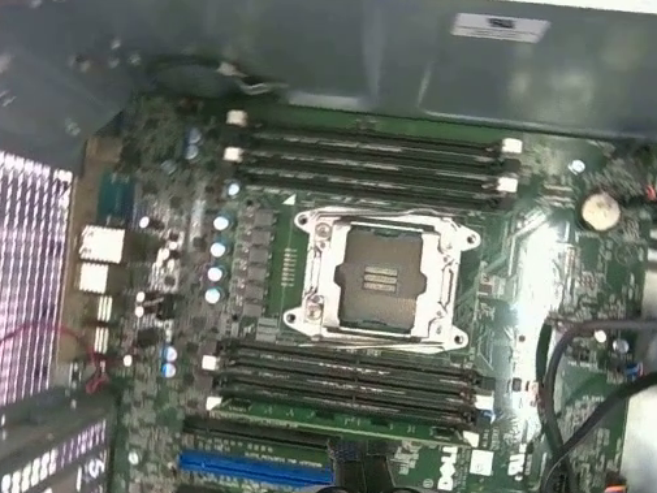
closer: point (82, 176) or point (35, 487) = point (35, 487)
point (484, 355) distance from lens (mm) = 279
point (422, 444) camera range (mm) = 280
